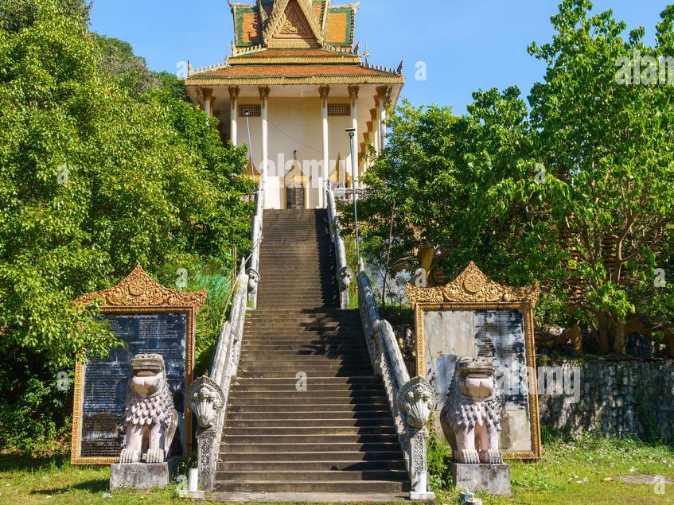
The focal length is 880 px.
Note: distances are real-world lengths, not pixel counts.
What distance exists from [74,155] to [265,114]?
18.3 metres

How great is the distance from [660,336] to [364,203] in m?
7.28

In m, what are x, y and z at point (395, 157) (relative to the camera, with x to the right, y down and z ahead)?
(1.42, -2.28, 21.24)

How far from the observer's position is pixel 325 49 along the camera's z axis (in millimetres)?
35482

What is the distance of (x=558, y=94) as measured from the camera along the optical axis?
53.7 ft

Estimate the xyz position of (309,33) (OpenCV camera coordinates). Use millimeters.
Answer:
(-1152, -9065, 36138)

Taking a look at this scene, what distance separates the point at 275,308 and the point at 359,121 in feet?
62.6

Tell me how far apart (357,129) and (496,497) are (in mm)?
25118

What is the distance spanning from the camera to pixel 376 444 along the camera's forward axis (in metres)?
13.2

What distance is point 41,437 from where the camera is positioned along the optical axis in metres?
16.3

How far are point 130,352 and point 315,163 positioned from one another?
20954mm

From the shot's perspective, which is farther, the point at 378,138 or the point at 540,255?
the point at 378,138

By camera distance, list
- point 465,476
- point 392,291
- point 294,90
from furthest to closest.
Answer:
1. point 294,90
2. point 392,291
3. point 465,476

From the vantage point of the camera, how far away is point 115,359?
14.0 meters

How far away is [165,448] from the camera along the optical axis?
12710mm

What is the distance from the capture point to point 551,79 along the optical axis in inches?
653

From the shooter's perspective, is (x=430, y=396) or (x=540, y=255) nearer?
(x=430, y=396)

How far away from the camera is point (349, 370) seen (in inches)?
611

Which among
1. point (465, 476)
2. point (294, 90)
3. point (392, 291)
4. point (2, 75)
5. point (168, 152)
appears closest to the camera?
point (465, 476)

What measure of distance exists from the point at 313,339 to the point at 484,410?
5.02 m

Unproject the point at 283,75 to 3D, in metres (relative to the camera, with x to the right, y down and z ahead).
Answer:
(-1.98, -6.58, 32.40)

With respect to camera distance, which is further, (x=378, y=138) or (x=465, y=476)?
(x=378, y=138)

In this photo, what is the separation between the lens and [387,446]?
1314 cm
